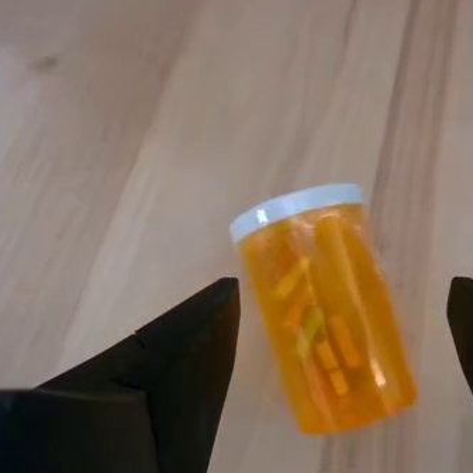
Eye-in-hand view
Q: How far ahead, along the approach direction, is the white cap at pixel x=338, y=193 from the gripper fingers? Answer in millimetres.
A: 30 millimetres
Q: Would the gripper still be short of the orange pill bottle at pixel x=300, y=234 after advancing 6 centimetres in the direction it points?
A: No
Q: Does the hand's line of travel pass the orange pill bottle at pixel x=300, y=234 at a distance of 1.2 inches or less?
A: Yes
